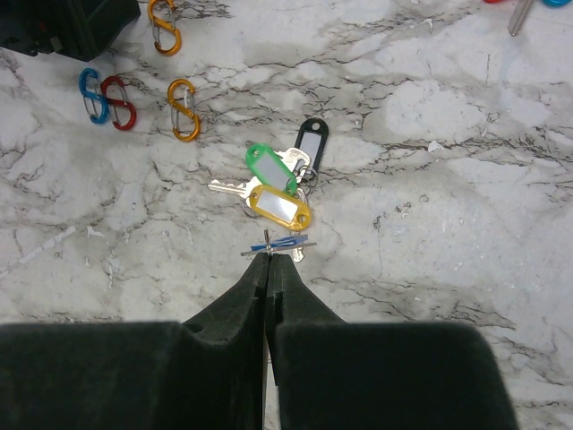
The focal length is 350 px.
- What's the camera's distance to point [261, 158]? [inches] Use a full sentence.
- In this image, the depth of point [261, 158] is roughly 10.4 inches.
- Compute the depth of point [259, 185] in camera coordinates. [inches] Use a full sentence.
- The depth of point [259, 185] is 10.3 inches.
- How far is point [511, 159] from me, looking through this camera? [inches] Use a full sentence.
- Looking through the camera, point [511, 159] is about 9.2 inches away.
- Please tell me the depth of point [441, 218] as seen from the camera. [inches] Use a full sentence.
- The z-distance from the camera to point [441, 218] is 9.5 inches.
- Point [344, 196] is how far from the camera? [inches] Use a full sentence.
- From the viewpoint of this photo, point [344, 196] is 10.0 inches away.
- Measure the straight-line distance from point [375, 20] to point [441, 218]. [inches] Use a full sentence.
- The vector from point [375, 20] to point [441, 218] has a length of 6.0 inches.
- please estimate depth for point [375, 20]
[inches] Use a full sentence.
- The distance from the camera to point [375, 20] is 10.2 inches.
